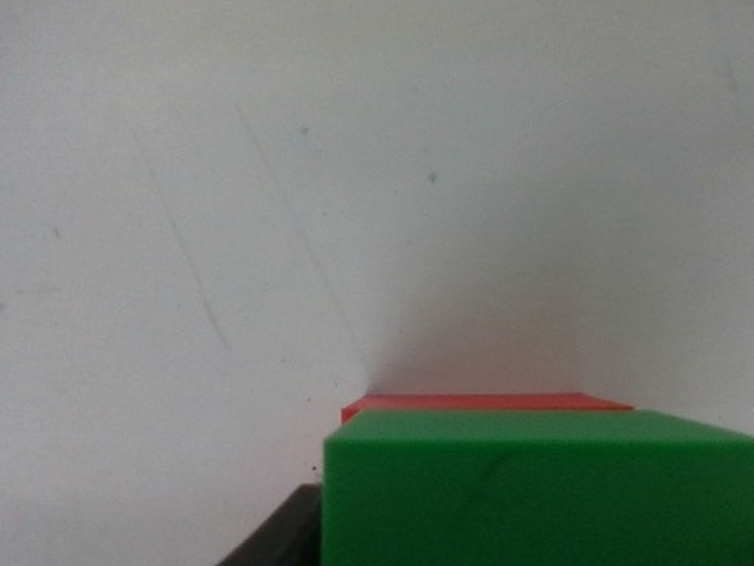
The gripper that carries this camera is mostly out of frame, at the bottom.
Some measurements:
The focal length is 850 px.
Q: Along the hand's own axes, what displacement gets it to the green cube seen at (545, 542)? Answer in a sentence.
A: Relative to the jaws and in their own frame, the green cube seen at (545, 542) is 0.1 centimeters right, 1.5 centimeters up and 1.8 centimeters back.
